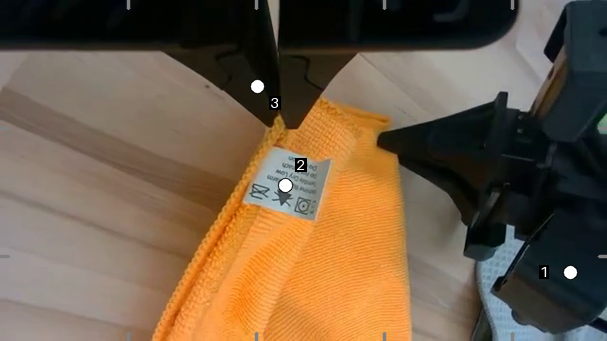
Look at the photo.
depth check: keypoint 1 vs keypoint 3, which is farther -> keypoint 1
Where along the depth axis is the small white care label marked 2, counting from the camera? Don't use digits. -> one hundred twenty-three millimetres
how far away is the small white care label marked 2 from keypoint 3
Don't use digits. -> fifty-six millimetres
